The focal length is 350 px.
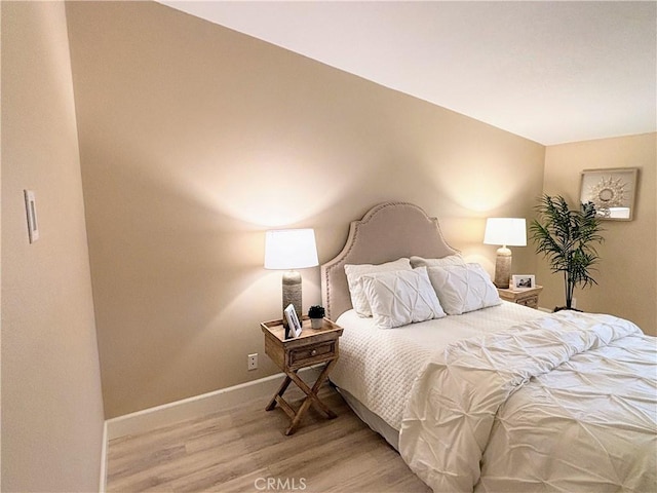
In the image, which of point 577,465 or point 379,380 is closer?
point 577,465

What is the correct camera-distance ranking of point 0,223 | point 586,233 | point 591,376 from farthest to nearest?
point 586,233 → point 591,376 → point 0,223

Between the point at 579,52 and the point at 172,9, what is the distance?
2.63 meters

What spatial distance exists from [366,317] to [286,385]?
0.76 m

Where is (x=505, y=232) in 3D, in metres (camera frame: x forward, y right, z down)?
(3.67, 1.85, -0.14)

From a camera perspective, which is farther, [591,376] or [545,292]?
[545,292]

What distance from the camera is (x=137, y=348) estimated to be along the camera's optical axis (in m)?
2.24

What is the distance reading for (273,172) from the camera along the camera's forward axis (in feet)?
8.48

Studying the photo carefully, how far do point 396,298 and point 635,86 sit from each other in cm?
250

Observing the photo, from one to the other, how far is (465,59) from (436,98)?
28.2 inches

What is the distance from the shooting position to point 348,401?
258cm

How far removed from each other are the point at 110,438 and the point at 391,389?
5.82ft

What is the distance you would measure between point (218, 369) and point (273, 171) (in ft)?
4.88

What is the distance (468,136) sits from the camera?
12.0 feet

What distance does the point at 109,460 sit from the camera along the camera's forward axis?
2.03 meters

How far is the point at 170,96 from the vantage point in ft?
7.18

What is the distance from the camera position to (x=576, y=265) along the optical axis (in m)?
3.73

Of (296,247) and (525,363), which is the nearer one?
(525,363)

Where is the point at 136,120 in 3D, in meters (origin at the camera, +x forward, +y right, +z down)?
(2.10, -1.15, -0.75)

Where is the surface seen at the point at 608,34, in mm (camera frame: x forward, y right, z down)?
(2127, 1695, -1284)

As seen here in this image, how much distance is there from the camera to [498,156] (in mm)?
3934

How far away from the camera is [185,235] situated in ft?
7.63

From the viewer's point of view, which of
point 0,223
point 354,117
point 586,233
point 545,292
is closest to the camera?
point 0,223
